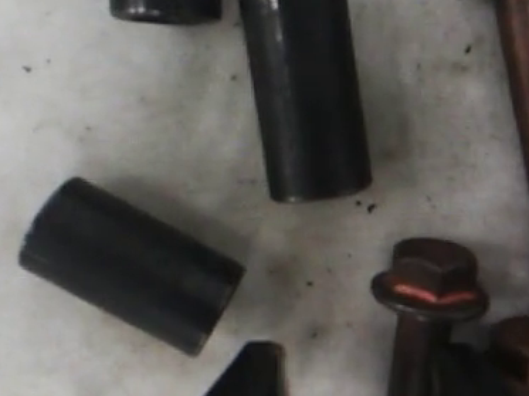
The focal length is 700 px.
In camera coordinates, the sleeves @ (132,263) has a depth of 11.4 centimeters.
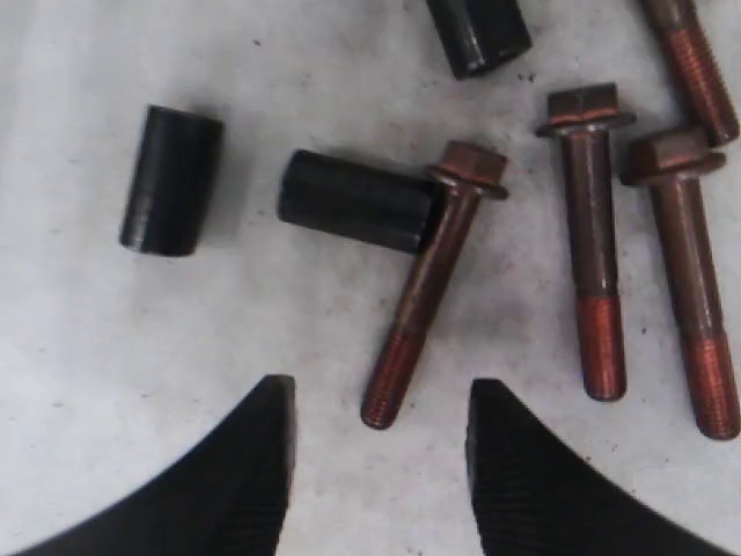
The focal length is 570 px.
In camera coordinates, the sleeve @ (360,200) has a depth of 12.7 centimeters.
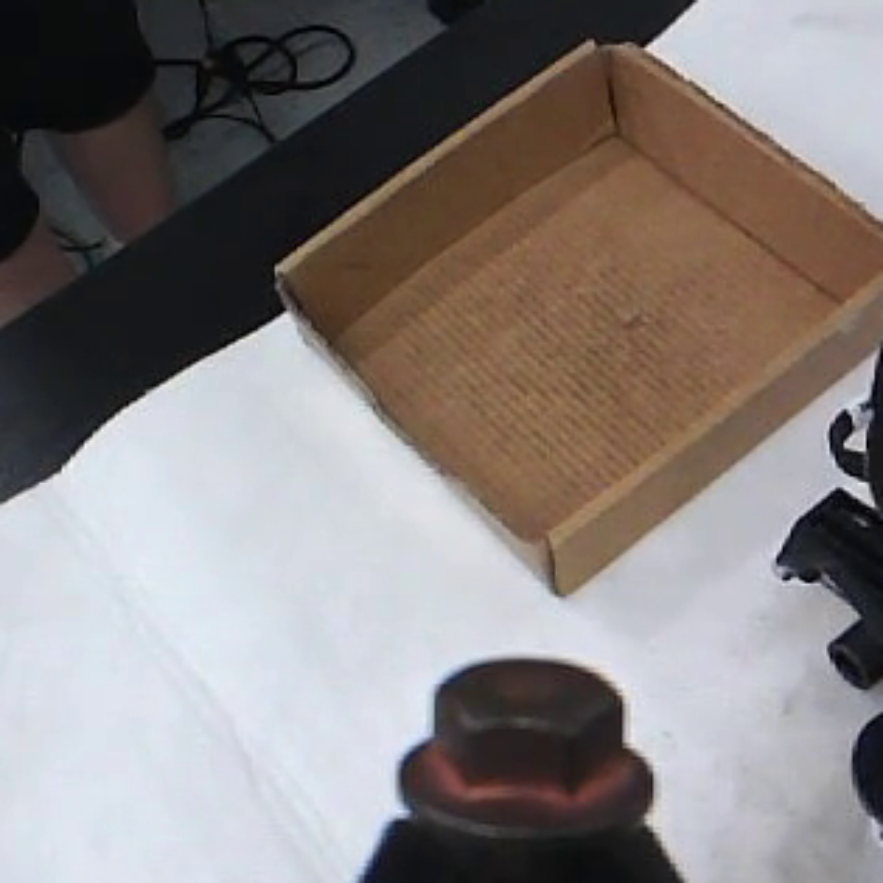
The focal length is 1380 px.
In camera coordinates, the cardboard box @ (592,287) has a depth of 50.7 centimeters.
